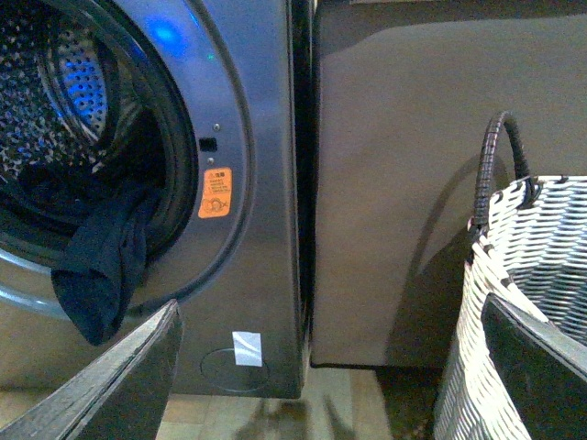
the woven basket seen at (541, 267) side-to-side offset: Right: 24 centimetres
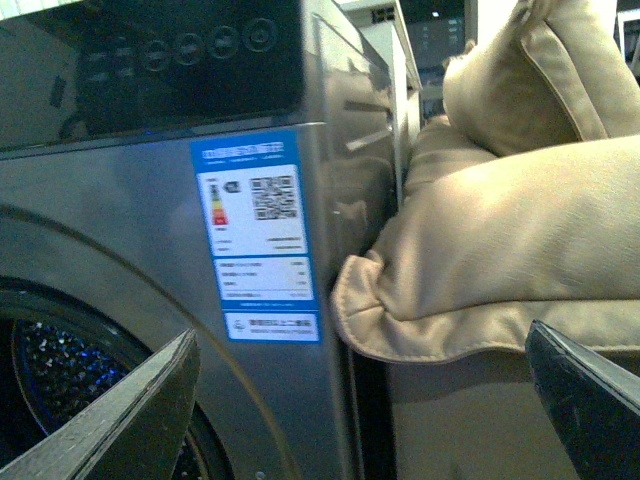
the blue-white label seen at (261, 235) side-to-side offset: Left: 4 centimetres
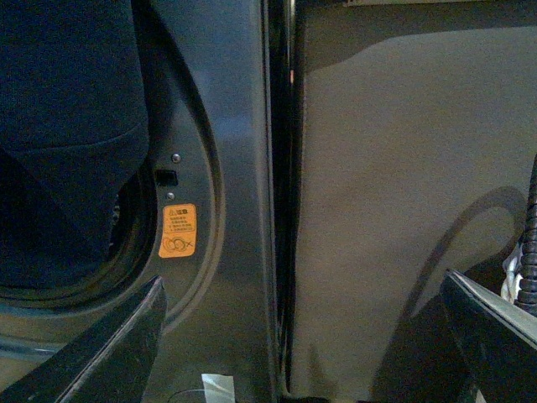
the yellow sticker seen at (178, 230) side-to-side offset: Left: 9 centimetres
